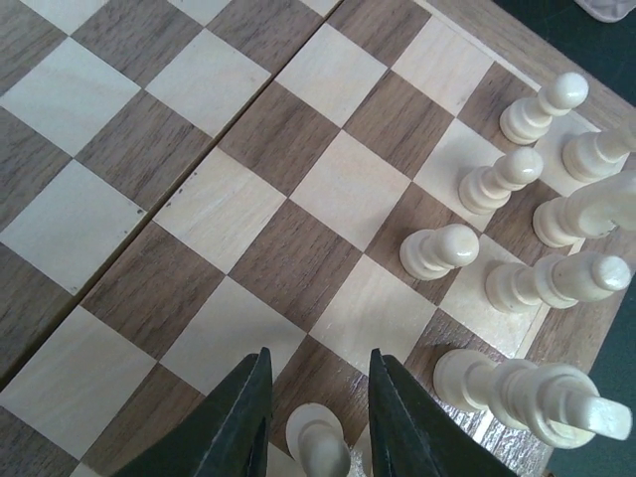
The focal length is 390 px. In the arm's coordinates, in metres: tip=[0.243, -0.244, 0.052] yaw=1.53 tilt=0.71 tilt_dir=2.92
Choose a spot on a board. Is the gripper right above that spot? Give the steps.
Board: at (226, 166)
Where the gripper would land: (312, 369)
Offset right in the image: about -0.029 m
Offset up in the image: about 0.061 m
Image right, in the arm's axes = (cos(yaw), sin(yaw)) = (cos(1.53), sin(1.53)) = (0.041, 0.999)
Image up, in the arm's axes = (-sin(yaw), cos(yaw)) = (-0.999, 0.041)
Move = offset right * image right + offset up * image up = -0.029 * (0.041, 0.999) + 0.061 * (-0.999, 0.041) = (-0.062, -0.026) m
New position = tip + move = (0.243, -0.244) + (-0.062, -0.026) = (0.181, -0.270) m
Length of the move = sqrt((-0.062)^2 + (-0.026)^2) = 0.067 m
Lined up (within 0.02 m)? 0.067 >= 0.02, so no
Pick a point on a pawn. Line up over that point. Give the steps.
Pawn: at (487, 188)
Where the gripper would land: (312, 369)
Offset right in the image: about 0.053 m
Offset up in the image: about 0.055 m
Image right, in the arm's axes = (cos(yaw), sin(yaw)) = (cos(1.53), sin(1.53)) = (0.041, 0.999)
Image up, in the arm's axes = (-sin(yaw), cos(yaw)) = (-0.999, 0.041)
Move = offset right * image right + offset up * image up = 0.053 * (0.041, 0.999) + 0.055 * (-0.999, 0.041) = (-0.053, 0.055) m
New position = tip + move = (0.243, -0.244) + (-0.053, 0.055) = (0.190, -0.189) m
Length of the move = sqrt((-0.053)^2 + 0.055^2) = 0.076 m
Lined up before moving (within 0.02 m)? 0.076 >= 0.02, so no
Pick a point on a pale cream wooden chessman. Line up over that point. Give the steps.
Pale cream wooden chessman: at (527, 119)
Where the gripper would land: (312, 369)
Offset right in the image: about 0.071 m
Offset up in the image: about 0.082 m
Image right, in the arm's axes = (cos(yaw), sin(yaw)) = (cos(1.53), sin(1.53)) = (0.041, 0.999)
Image up, in the arm's axes = (-sin(yaw), cos(yaw)) = (-0.999, 0.041)
Move = offset right * image right + offset up * image up = 0.071 * (0.041, 0.999) + 0.082 * (-0.999, 0.041) = (-0.079, 0.074) m
New position = tip + move = (0.243, -0.244) + (-0.079, 0.074) = (0.164, -0.170) m
Length of the move = sqrt((-0.079)^2 + 0.074^2) = 0.108 m
Lined up before moving (within 0.02 m)? 0.108 >= 0.02, so no
